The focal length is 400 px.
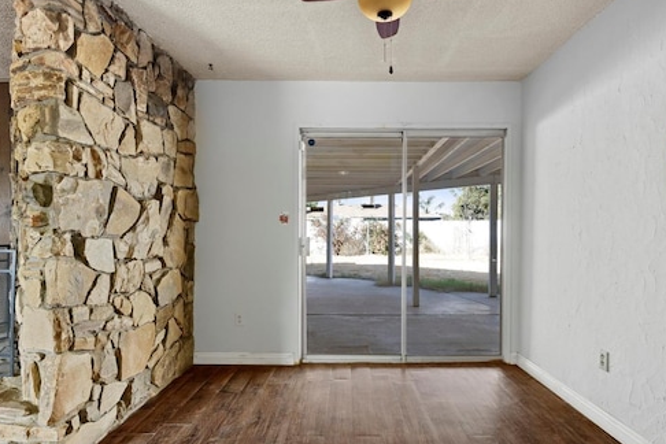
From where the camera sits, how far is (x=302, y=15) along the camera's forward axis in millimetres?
2637

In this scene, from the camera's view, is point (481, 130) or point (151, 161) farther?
point (481, 130)

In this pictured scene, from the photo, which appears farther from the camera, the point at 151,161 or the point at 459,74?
the point at 459,74

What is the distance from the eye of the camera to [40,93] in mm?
2085

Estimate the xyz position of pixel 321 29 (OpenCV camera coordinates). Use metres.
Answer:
(-0.07, -1.33, 2.79)

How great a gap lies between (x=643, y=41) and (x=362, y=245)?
3.35 metres

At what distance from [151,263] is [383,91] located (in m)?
2.45

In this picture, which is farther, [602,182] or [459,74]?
[459,74]

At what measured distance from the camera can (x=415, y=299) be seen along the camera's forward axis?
5368 mm

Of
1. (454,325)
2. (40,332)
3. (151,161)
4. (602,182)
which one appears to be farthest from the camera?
(454,325)

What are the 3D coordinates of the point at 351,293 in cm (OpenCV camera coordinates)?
(35, 129, 705)

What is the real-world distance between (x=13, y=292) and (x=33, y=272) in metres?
0.54

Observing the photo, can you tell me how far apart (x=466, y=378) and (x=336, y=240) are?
231 cm

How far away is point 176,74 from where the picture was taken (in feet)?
11.2

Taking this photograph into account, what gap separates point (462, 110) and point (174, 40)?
246 cm

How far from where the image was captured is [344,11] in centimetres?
257

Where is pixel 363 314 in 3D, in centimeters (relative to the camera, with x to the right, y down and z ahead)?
(45, 133, 564)

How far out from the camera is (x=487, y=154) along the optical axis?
411 centimetres

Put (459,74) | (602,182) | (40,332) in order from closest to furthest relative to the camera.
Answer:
(40,332) → (602,182) → (459,74)

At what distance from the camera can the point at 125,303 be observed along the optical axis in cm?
261

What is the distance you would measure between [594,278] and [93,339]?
308 centimetres

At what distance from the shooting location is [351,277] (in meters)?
5.81

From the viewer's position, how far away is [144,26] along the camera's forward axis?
2827mm
